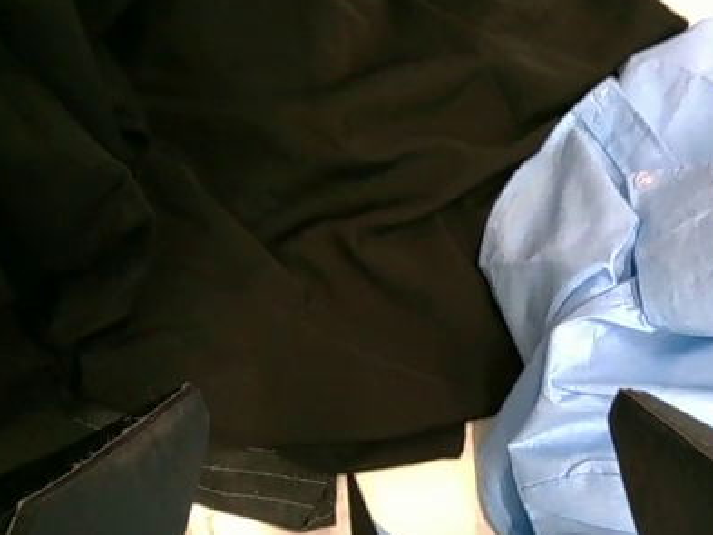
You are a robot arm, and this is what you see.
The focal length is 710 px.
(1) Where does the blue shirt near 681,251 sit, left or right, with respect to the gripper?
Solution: Right
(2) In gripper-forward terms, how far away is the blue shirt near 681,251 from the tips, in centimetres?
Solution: 15.4 centimetres
